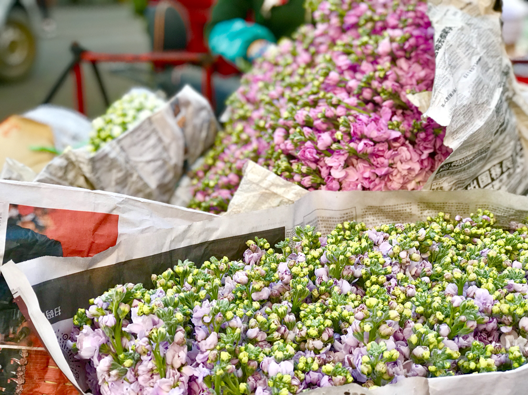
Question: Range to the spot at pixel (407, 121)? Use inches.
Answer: 42.3

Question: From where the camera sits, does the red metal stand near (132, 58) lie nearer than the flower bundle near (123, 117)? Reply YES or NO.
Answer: NO

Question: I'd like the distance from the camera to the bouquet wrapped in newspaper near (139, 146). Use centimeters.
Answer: 125.9

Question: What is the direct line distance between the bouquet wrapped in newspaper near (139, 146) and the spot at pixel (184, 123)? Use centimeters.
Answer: 13.4

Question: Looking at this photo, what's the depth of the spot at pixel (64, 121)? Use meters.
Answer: 1.468

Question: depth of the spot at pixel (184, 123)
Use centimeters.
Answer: 135.7

